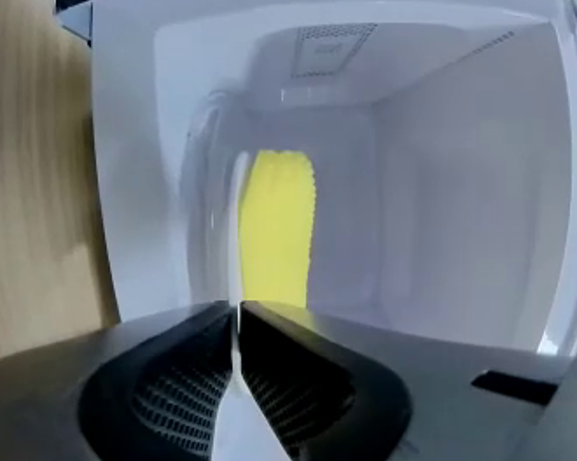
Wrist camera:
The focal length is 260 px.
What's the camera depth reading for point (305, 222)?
140 millimetres
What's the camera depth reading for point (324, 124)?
297 millimetres
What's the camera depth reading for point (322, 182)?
319 millimetres
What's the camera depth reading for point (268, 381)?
98 millimetres
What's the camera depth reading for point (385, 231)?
344 millimetres
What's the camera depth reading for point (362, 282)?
375 millimetres
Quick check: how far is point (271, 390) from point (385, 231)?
283 millimetres
